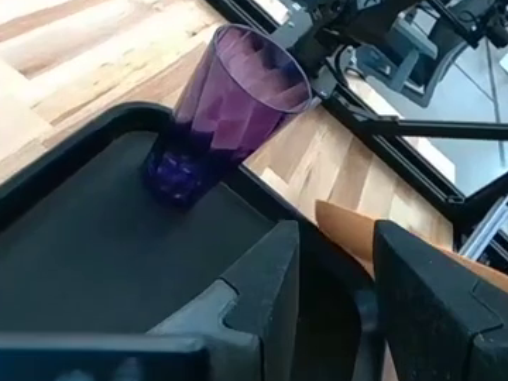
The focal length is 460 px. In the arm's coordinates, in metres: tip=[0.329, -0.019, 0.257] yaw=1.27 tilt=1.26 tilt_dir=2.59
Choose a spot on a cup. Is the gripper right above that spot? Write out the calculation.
Cup: at (226, 110)
Where the gripper would land: below the picture
Offset right in the picture ≈ 0.016 m
Offset up in the picture ≈ 0.204 m
Picture right, in the arm's axes = (cos(yaw), sin(yaw)) = (cos(1.27), sin(1.27)) = (0.296, 0.955)
Picture up, in the arm's axes = (-sin(yaw), cos(yaw)) = (-0.955, 0.296)
Move = offset right × picture right + offset up × picture up = 0.016 × (0.296, 0.955) + 0.204 × (-0.955, 0.296) = (-0.190, 0.076) m
Goal = tip + move = (0.329, -0.019) + (-0.190, 0.076) = (0.139, 0.057) m
Distance to move = √((-0.190)² + 0.076²) = 0.205 m
Lined up (within 0.02 m)? 0.205 ≥ 0.02, so no
